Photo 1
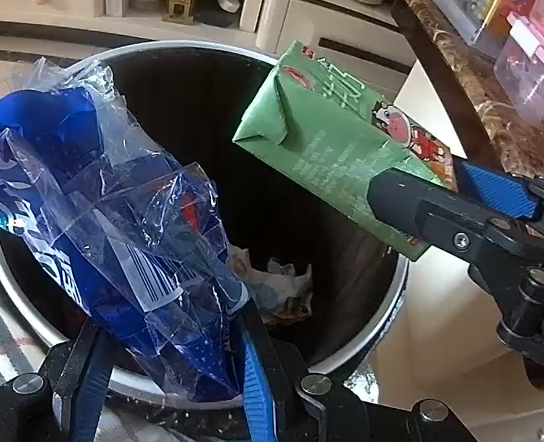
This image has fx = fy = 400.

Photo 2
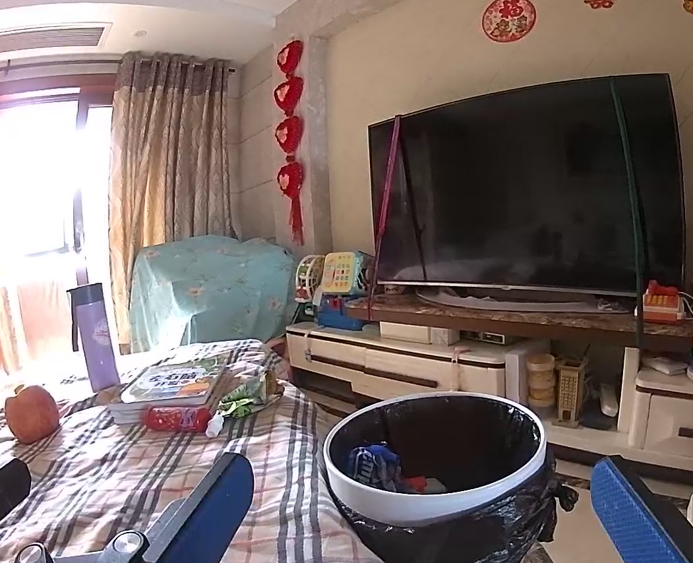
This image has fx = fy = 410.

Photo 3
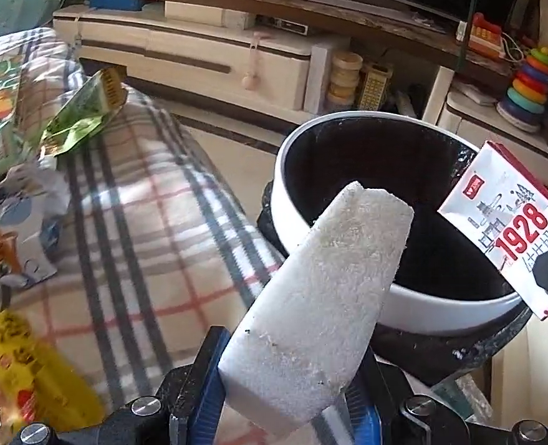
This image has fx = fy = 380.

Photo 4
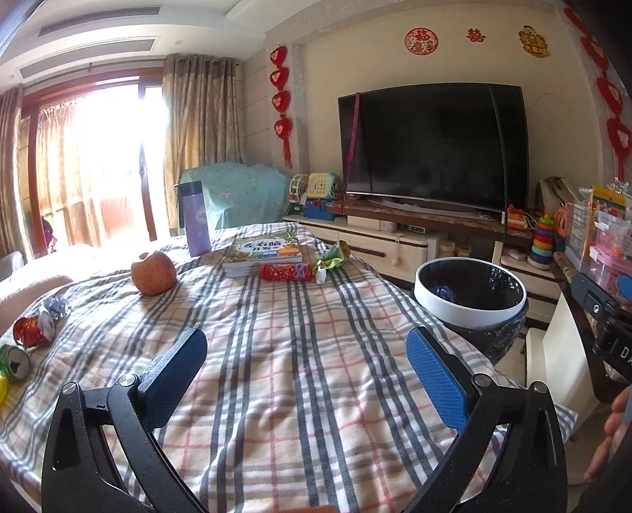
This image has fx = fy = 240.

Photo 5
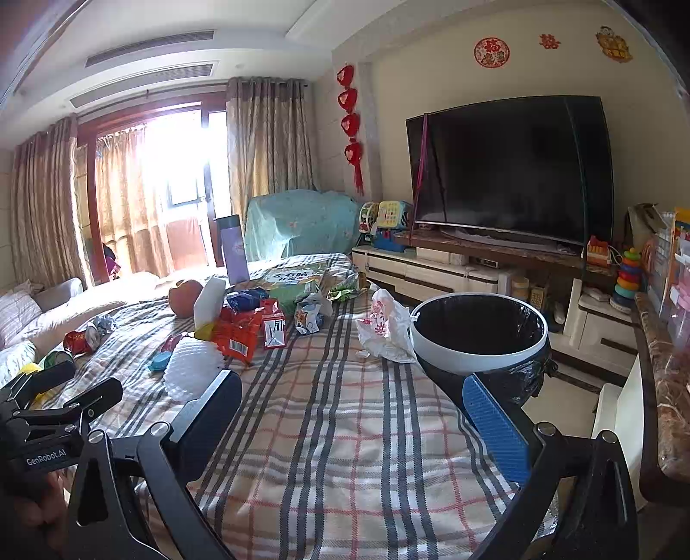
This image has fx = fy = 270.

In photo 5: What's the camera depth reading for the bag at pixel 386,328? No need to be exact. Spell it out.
thirty centimetres

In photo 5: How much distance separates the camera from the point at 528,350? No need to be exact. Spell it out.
twenty-four centimetres

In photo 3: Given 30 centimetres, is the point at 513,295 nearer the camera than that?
yes

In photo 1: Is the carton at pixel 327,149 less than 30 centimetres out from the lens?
yes

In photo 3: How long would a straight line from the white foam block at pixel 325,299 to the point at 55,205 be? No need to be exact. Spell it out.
seventeen centimetres

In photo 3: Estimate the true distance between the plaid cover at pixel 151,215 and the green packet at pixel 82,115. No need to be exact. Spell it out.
thirteen centimetres

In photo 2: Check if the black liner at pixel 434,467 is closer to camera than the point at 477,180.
yes

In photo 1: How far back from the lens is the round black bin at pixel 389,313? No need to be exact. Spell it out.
sixteen centimetres

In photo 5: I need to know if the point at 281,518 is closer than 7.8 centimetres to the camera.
no

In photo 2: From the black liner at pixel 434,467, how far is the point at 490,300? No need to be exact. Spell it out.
one hundred two centimetres

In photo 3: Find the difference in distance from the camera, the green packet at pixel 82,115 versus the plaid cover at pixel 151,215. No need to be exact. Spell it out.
five centimetres

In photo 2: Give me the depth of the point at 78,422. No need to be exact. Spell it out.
forty-seven centimetres

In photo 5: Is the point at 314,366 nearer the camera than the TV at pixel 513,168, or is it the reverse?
the point at 314,366

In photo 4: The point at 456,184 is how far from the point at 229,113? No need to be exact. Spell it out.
two hundred forty-seven centimetres

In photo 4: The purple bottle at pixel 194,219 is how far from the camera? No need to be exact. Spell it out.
fifty-five centimetres

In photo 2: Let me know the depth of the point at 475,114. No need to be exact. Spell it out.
one hundred thirty-one centimetres

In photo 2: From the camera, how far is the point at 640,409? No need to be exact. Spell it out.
eighty-one centimetres

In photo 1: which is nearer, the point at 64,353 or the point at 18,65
the point at 64,353

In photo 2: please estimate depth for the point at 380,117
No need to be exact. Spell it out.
one hundred ninety-two centimetres

